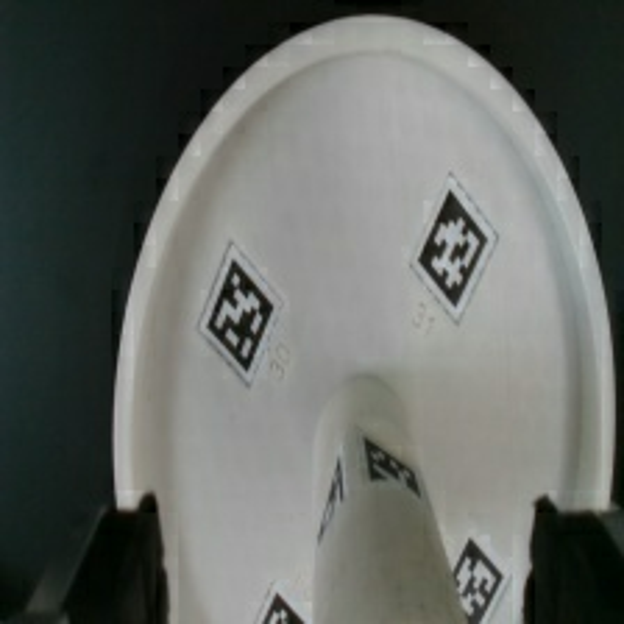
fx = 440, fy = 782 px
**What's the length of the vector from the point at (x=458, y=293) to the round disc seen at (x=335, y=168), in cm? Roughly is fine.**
~6 centimeters

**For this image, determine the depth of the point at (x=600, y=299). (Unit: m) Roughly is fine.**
~0.18 meters

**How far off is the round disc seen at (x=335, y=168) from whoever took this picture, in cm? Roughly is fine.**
~18 centimeters

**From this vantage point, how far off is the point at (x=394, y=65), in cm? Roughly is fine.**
~17 centimeters

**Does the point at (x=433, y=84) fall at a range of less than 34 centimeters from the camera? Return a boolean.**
true

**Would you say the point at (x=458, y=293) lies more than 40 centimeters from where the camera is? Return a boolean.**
false

